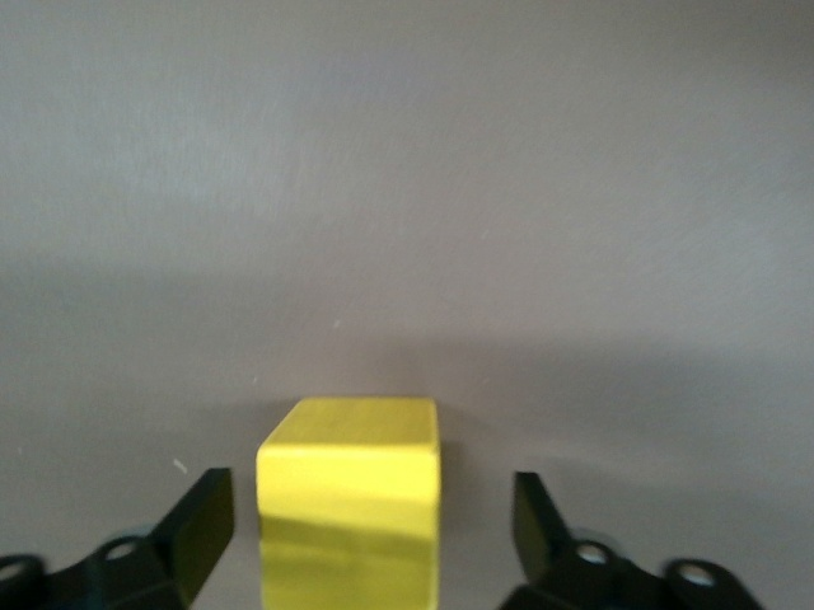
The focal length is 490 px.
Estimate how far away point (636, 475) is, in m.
0.180
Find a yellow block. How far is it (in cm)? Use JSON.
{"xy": [349, 469], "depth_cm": 12.8}
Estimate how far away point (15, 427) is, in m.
0.183
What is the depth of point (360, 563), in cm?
13.0
